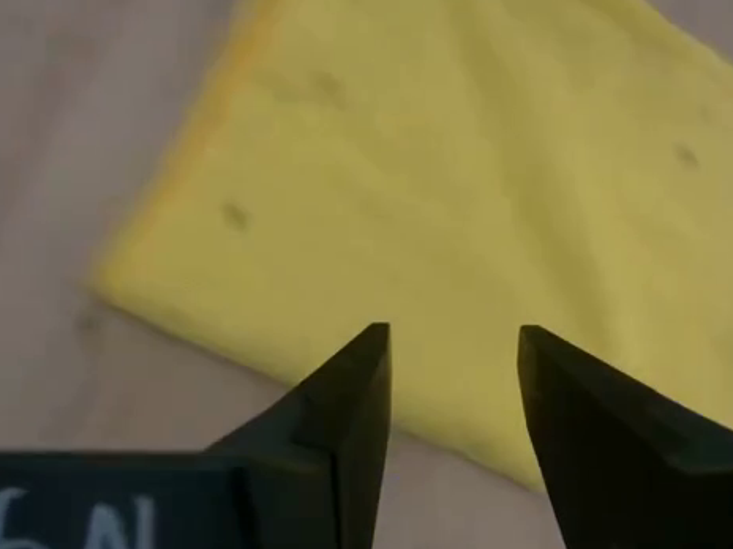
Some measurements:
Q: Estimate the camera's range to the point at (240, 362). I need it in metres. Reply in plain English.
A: From the lens, the point at (240, 362) is about 0.154m away.
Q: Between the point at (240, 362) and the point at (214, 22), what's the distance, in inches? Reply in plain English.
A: Straight-line distance, the point at (240, 362) to the point at (214, 22): 4.3in.
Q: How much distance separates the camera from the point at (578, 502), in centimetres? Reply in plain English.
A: In this image, the depth of the point at (578, 502) is roughly 7.6cm.
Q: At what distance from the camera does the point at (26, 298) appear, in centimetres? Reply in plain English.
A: Looking through the camera, the point at (26, 298) is about 14.3cm away.
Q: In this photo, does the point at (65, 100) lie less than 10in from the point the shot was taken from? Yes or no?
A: yes
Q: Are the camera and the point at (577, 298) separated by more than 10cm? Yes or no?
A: yes
